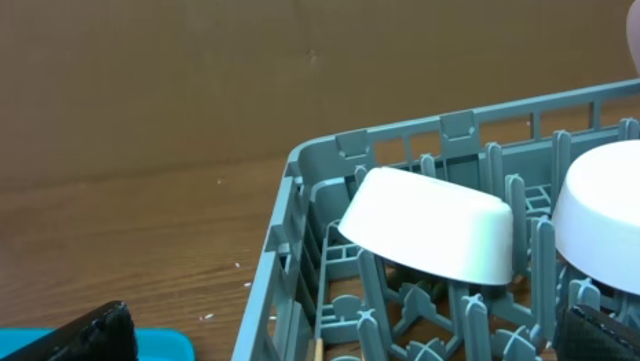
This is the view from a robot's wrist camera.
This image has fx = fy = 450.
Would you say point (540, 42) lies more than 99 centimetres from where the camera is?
no
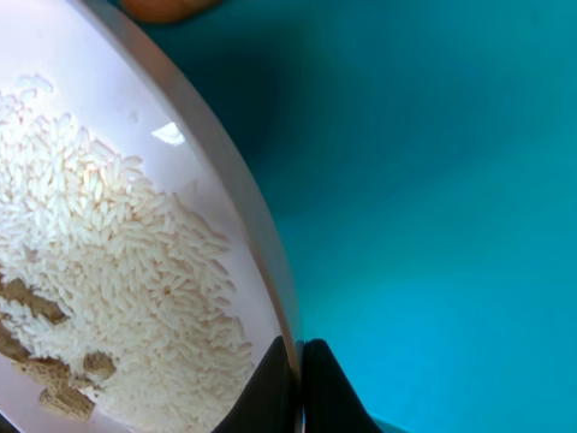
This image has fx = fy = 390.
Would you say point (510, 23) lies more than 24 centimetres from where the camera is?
no
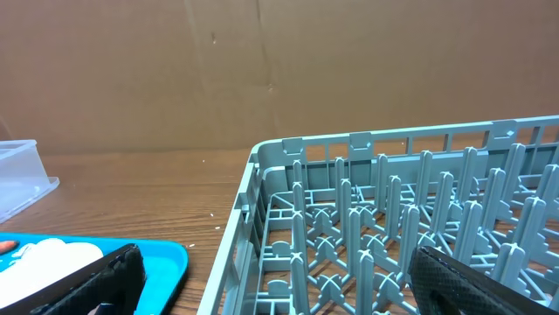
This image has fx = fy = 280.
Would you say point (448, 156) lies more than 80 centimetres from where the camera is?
no
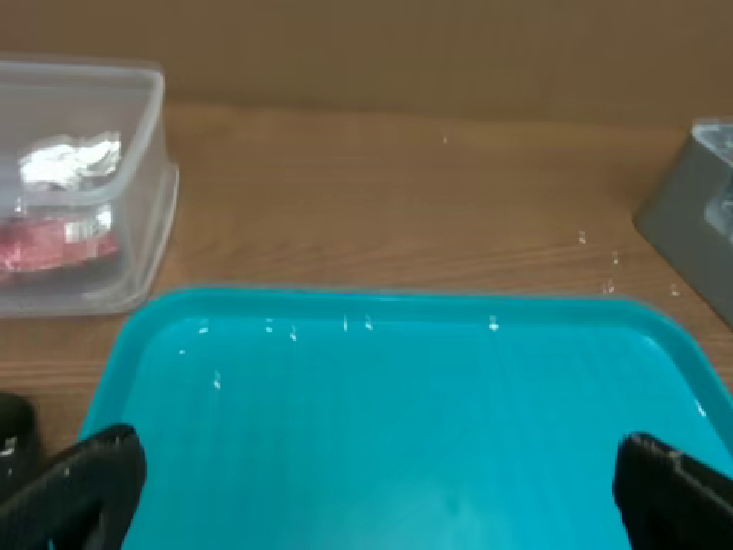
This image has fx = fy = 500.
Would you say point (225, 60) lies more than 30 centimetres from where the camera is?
yes
